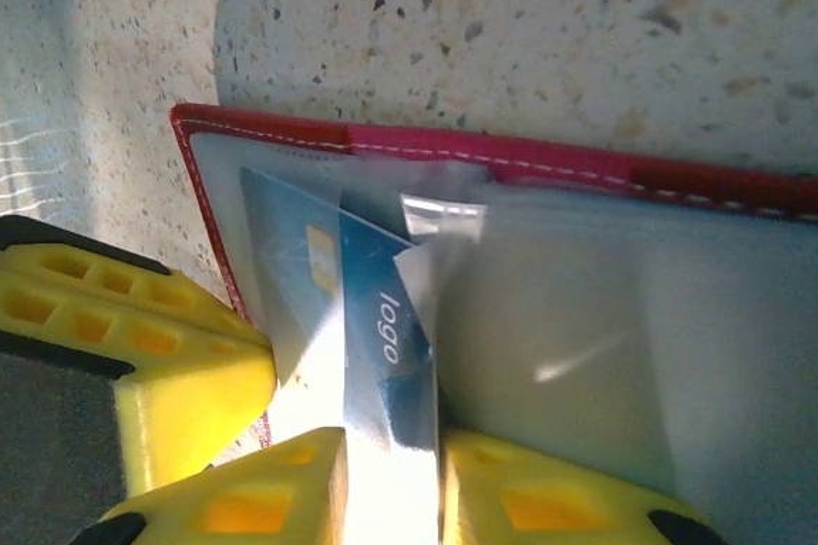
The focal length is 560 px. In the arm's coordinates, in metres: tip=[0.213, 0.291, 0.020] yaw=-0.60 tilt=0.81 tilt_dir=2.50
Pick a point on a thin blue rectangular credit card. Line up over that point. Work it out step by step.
Thin blue rectangular credit card: pixel (386, 329)
Going straight down, the gripper lands at: (410, 441)
Gap right in the picture ≈ -0.006 m
Gap up in the picture ≈ 0.020 m
Picture right, in the arm's axes = (cos(yaw), sin(yaw)) = (cos(-0.60), sin(-0.60)) = (0.825, -0.565)
Picture up, in the arm's axes = (-sin(yaw), cos(yaw)) = (0.565, 0.825)
Move = gap right × picture right + gap up × picture up = -0.006 × (0.825, -0.565) + 0.020 × (0.565, 0.825) = (0.006, 0.020) m
Target = tip + move = (0.213, 0.291) + (0.006, 0.020) = (0.219, 0.311) m
Distance to move = √(0.006² + 0.020²) = 0.021 m
Lined up before moving (within 0.02 m)? 0.021 ≥ 0.02, so no
